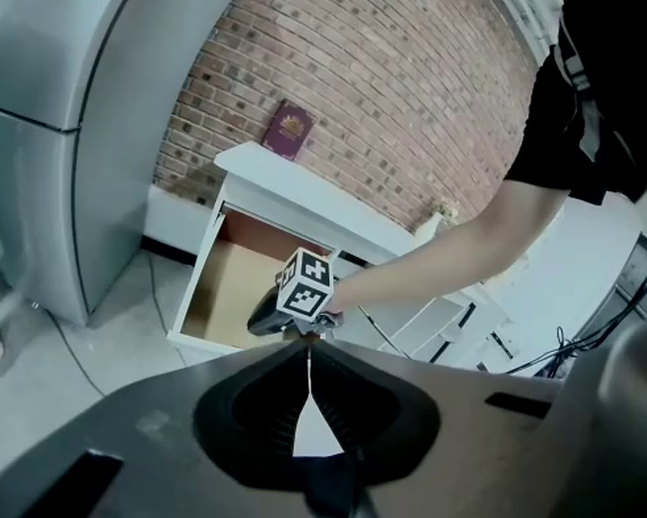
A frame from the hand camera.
Q: Compare the depth of the maroon book near (291, 127) and the drawer near (224, 282). Which is farther? Tell me briefly.
A: The more distant is the maroon book.
Q: Give the depth of the point at (245, 320) relative to the camera. Give it in millimeters. Tell me briefly.
A: That's 434 millimetres.
Q: Can you estimate how far the drawer near (224, 282) is from the maroon book near (291, 127), in millimeters? Tell me briefly.
A: It comes to 673 millimetres.
